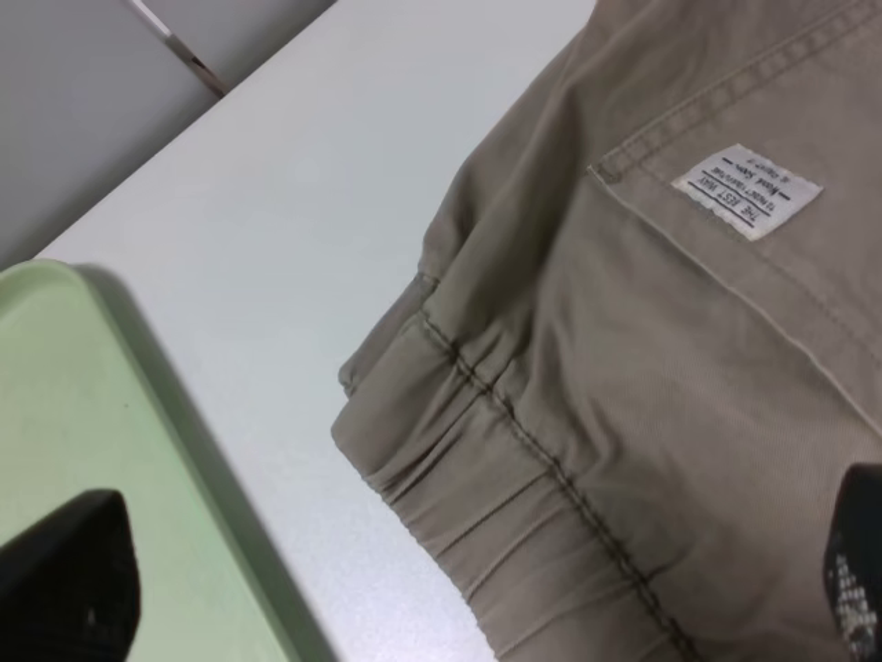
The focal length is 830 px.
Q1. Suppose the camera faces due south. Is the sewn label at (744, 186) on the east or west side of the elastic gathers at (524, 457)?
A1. west

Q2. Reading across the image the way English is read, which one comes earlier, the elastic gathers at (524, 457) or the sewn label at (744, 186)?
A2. the elastic gathers

